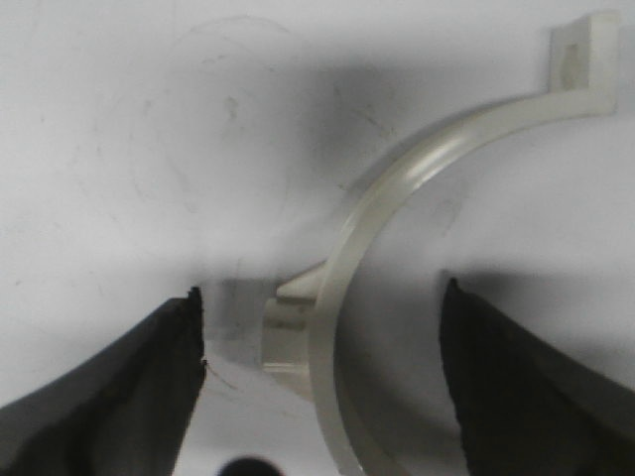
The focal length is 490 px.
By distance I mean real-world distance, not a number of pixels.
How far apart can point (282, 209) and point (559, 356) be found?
72 millimetres

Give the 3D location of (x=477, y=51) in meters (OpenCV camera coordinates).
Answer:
(0.039, -0.041, 0.121)

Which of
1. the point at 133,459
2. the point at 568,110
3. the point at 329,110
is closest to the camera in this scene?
the point at 133,459

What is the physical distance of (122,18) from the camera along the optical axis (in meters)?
0.125

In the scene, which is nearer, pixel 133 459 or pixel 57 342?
pixel 133 459

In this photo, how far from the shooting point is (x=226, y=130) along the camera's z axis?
12.7 cm

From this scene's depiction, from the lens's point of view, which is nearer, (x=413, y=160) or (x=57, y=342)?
(x=413, y=160)

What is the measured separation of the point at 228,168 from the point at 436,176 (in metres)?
0.054

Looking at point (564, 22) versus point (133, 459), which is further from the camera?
point (564, 22)

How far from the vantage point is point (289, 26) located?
0.123m

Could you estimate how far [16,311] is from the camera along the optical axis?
13.7 centimetres

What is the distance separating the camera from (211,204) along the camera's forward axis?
0.130m

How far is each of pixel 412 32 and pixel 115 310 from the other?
0.354ft

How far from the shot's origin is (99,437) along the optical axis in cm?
7.1

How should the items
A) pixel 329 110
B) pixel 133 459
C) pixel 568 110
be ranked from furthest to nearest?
pixel 329 110
pixel 568 110
pixel 133 459

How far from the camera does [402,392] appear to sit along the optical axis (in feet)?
0.439

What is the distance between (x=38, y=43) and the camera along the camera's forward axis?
127 mm

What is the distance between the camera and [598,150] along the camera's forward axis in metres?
0.122

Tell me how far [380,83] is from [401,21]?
0.051ft

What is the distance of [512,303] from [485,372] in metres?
0.036

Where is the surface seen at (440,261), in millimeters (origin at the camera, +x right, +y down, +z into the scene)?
(32, 12, 128)

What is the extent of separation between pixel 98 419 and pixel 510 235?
10.1cm

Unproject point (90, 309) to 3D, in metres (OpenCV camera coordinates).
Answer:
(-0.063, 0.026, 0.136)
